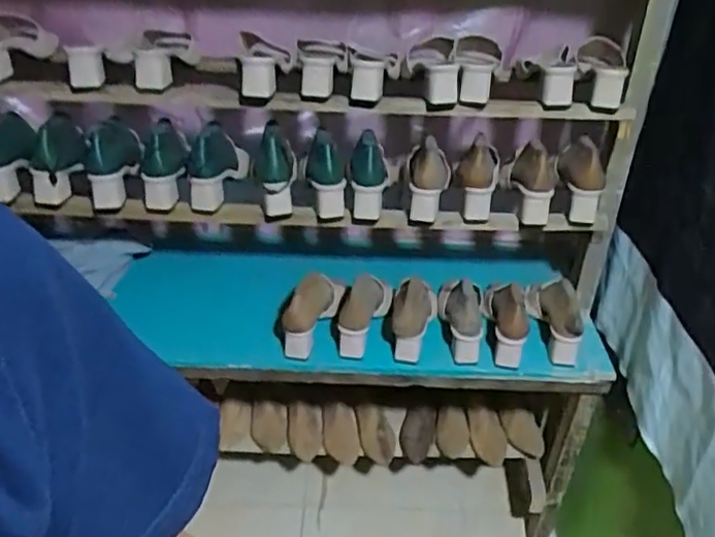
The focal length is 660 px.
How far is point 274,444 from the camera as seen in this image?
5.102ft

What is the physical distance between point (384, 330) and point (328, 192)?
318mm

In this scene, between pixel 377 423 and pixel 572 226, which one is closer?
pixel 572 226

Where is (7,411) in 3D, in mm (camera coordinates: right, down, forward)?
(-119, 49, 227)

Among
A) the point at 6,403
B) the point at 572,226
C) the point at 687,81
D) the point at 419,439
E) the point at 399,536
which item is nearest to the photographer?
the point at 6,403

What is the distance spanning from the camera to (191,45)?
46.83 inches

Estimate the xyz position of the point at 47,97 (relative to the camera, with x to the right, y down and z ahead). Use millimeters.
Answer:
(-508, -280, 1098)

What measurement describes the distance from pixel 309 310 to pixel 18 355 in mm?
961

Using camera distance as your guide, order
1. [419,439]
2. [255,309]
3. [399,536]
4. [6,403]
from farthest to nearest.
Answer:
[399,536] → [419,439] → [255,309] → [6,403]

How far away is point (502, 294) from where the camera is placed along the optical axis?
4.116 feet

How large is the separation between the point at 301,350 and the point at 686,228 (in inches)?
28.11

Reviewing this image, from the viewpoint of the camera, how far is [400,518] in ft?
5.71

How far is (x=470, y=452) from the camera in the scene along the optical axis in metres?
1.60

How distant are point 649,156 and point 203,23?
83.2cm

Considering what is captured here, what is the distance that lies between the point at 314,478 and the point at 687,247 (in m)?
1.13

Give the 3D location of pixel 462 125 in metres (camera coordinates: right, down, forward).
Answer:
(0.214, -0.290, 1.330)

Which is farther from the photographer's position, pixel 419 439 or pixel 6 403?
pixel 419 439

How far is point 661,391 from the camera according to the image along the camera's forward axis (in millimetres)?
1113

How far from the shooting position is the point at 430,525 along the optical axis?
1.71 m

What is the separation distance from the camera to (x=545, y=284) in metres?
1.34

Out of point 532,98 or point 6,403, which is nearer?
point 6,403

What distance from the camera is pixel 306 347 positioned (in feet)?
3.98

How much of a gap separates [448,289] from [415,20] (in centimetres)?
52.4
